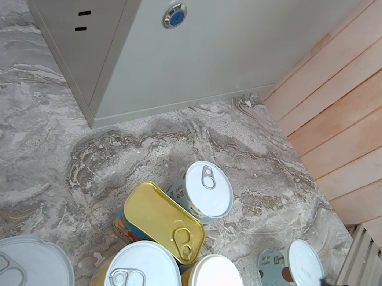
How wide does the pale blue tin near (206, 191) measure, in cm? 7.5 cm.
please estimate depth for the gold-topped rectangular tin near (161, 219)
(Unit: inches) 11.0 in.
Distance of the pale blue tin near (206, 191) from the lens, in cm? 31.8 cm.
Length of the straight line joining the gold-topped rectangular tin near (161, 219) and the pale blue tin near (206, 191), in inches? 2.7 in.
